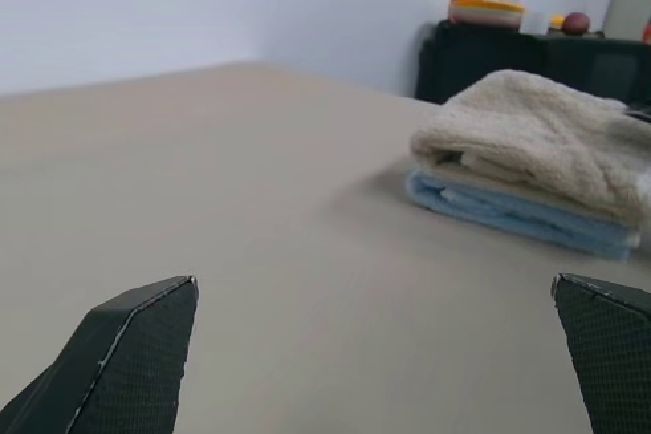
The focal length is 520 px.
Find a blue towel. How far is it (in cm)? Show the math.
Pixel: (501, 211)
Endpoints: (406, 186), (633, 246)
Apparent size = sqrt((633 - 406)**2 + (246 - 186)**2) = 235 px
Real size ~ 15.7 cm
Distance from the camera = focal length * real size / apparent size = 520 * 15.7 / 235 = 34.7 cm
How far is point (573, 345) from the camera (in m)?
0.095
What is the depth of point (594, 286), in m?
0.089
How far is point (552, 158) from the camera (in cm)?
33.9
